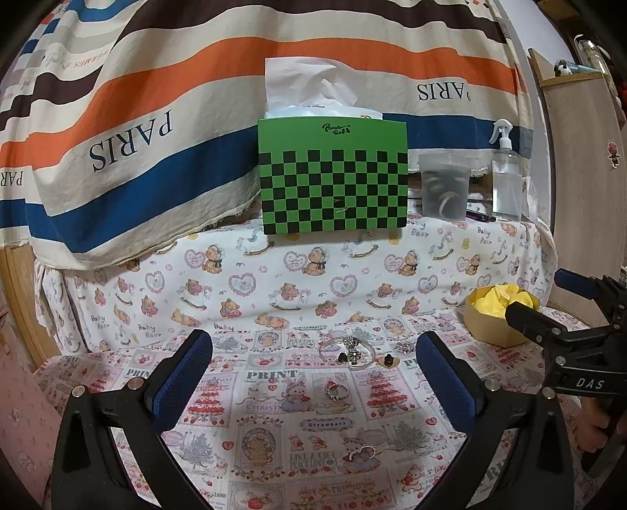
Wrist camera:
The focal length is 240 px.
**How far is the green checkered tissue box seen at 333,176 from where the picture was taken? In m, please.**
0.254 m

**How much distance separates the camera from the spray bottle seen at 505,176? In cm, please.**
34.1 cm

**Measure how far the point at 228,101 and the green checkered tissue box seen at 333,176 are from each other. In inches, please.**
6.7 in

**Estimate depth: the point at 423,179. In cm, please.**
34.6 cm

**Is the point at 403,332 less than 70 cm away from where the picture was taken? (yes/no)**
yes

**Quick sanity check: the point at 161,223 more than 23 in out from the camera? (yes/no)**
no

